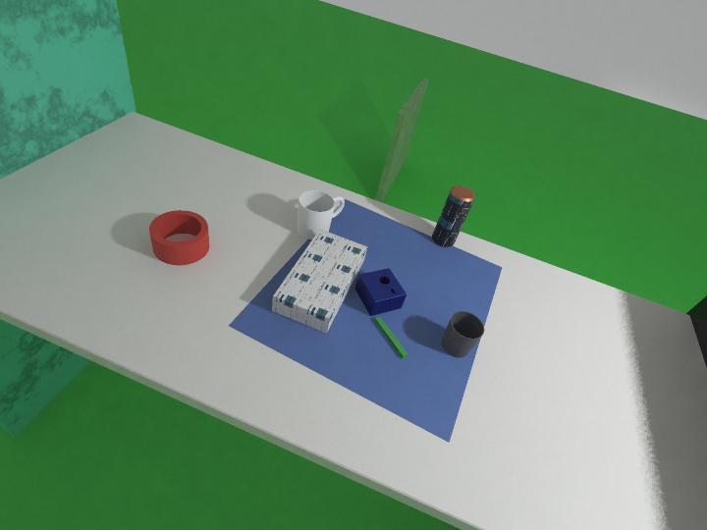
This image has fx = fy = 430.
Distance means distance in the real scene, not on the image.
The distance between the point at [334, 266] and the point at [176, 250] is 280 millimetres.
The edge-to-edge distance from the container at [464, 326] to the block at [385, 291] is 89 millimetres.
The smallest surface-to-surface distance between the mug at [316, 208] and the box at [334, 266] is 10 millimetres.
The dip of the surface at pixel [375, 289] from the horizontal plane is 1°.
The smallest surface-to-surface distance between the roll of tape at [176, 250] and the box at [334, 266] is 170 millimetres.
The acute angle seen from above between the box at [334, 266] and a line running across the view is 70°.
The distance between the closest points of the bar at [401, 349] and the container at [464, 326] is 72 millimetres.
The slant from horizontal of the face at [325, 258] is 0°.
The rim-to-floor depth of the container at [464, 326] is 53 millimetres.
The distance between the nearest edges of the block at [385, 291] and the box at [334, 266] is 9 millimetres.
